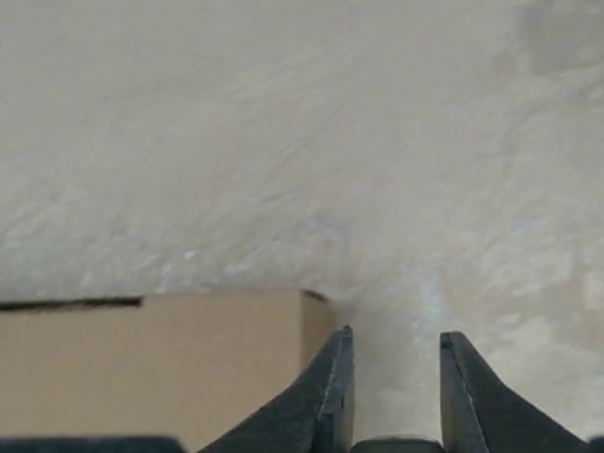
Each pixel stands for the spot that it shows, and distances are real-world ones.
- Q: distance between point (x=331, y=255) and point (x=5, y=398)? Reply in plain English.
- The distance of point (x=331, y=255) from point (x=5, y=398) is about 142 millimetres.
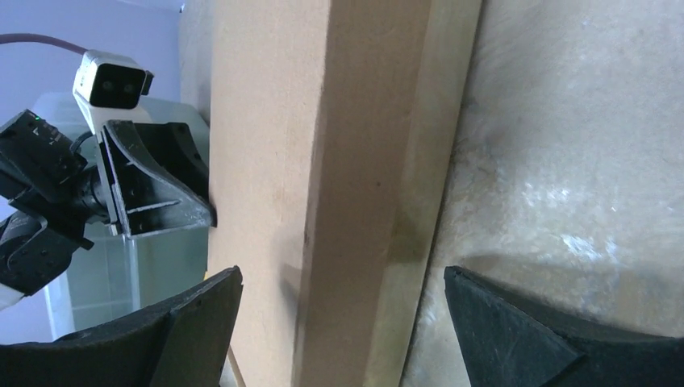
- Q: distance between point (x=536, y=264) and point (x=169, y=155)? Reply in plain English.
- The distance of point (x=536, y=264) from point (x=169, y=155) is about 311 millimetres.
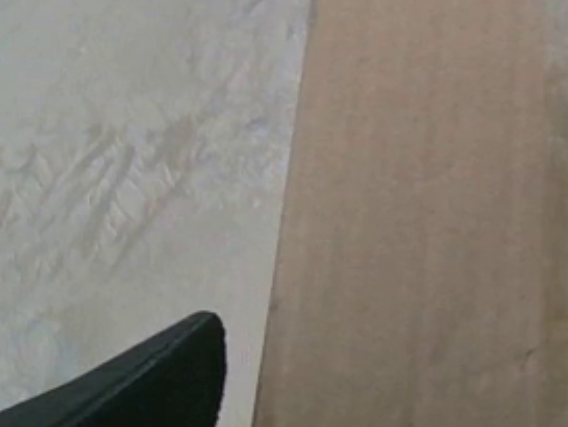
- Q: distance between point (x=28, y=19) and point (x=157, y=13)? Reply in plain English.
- The distance of point (x=28, y=19) from point (x=157, y=13) is about 46 millimetres.
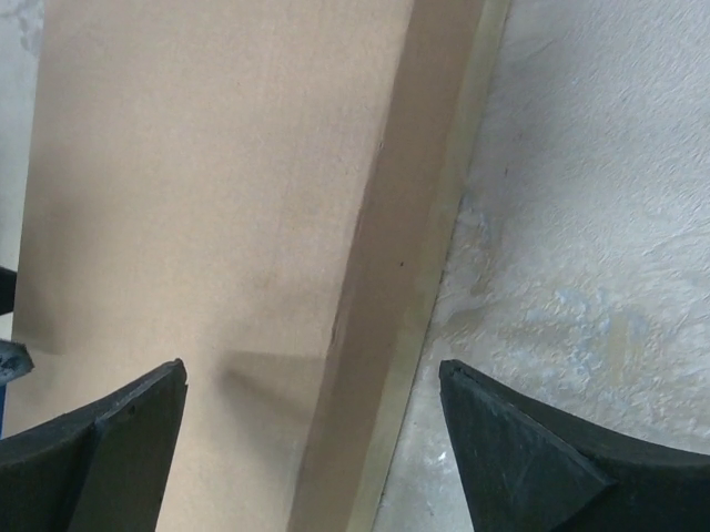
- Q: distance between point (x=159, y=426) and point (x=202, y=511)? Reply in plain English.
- The distance of point (x=159, y=426) from point (x=202, y=511) is about 64 millimetres.
